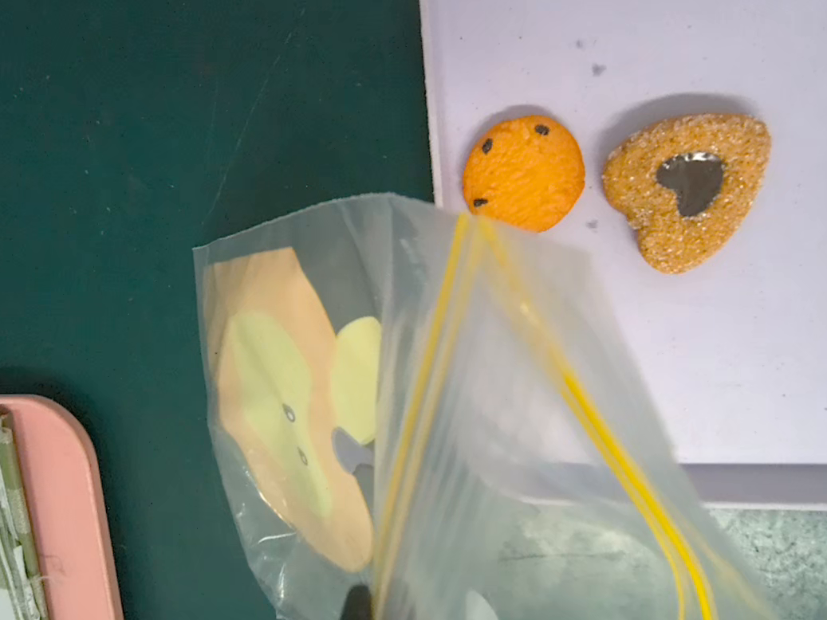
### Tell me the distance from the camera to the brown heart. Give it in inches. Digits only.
7.2

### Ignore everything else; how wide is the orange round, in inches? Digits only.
1.6

